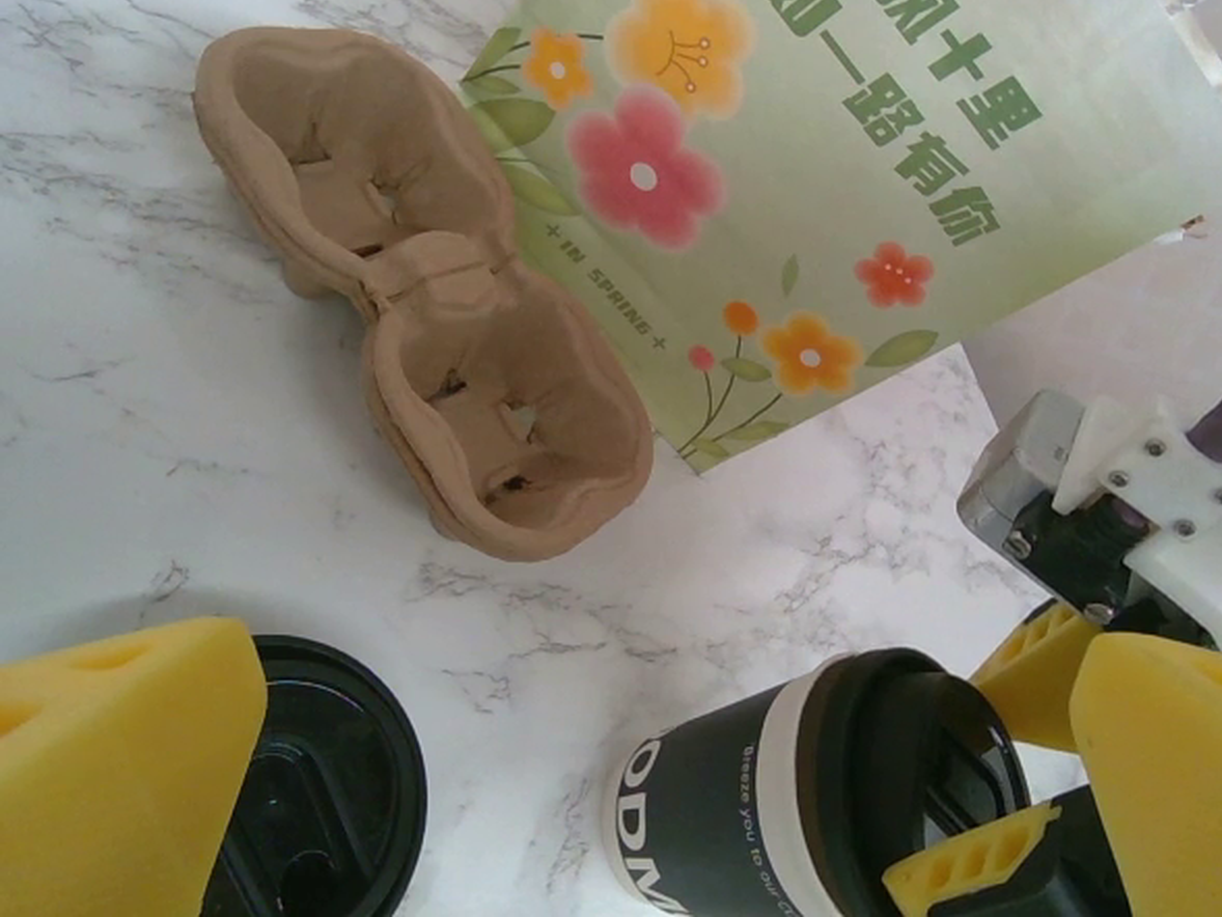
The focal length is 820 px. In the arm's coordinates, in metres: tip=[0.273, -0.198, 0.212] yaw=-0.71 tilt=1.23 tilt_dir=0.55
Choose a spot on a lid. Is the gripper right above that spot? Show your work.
Lid: at (324, 835)
Going straight down, the gripper lands at: (253, 806)
Gap right in the image ≈ 0.019 m
Gap up in the image ≈ -0.005 m
Image right, in the arm's axes = (cos(yaw), sin(yaw)) = (cos(-0.71), sin(-0.71)) = (0.758, -0.652)
Image up, in the arm's axes = (-sin(yaw), cos(yaw)) = (0.652, 0.758)
Move = gap right × image right + gap up × image up = 0.019 × (0.758, -0.652) + (-0.005) × (0.652, 0.758) = (0.011, -0.016) m
Target = tip + move = (0.273, -0.198) + (0.011, -0.016) = (0.284, -0.214) m
Distance to move = √(0.011² + (-0.016)²) = 0.019 m
Lined up (within 0.02 m)? 0.019 < 0.02, so yes
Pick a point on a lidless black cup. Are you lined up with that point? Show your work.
Lidless black cup: at (776, 808)
Going straight down, the gripper lands at: (253, 806)
Gap right in the image ≈ 0.127 m
Gap up in the image ≈ 0.009 m
Image right, in the arm's axes = (cos(yaw), sin(yaw)) = (cos(-0.71), sin(-0.71)) = (0.758, -0.652)
Image up, in the arm's axes = (-sin(yaw), cos(yaw)) = (0.652, 0.758)
Move = gap right × image right + gap up × image up = 0.127 × (0.758, -0.652) + 0.009 × (0.652, 0.758) = (0.102, -0.076) m
Target = tip + move = (0.273, -0.198) + (0.102, -0.076) = (0.375, -0.274) m
Distance to move = √(0.102² + (-0.076)²) = 0.127 m
Lined up (within 0.02 m)? 0.127 ≥ 0.02, so no
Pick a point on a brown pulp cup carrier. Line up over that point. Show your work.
Brown pulp cup carrier: at (362, 169)
Going straight down, the gripper lands at: (253, 806)
Gap right in the image ≈ -0.018 m (measured in the arm's xy plane; from this camera angle, the point appears right of the landing spot)
Gap up in the image ≈ 0.244 m
Image right, in the arm's axes = (cos(yaw), sin(yaw)) = (cos(-0.71), sin(-0.71)) = (0.758, -0.652)
Image up, in the arm's axes = (-sin(yaw), cos(yaw)) = (0.652, 0.758)
Move = gap right × image right + gap up × image up = -0.018 × (0.758, -0.652) + 0.244 × (0.652, 0.758) = (0.145, 0.197) m
Target = tip + move = (0.273, -0.198) + (0.145, 0.197) = (0.418, -0.001) m
Distance to move = √(0.145² + 0.197²) = 0.245 m
Lined up before moving (within 0.02 m)? 0.245 ≥ 0.02, so no
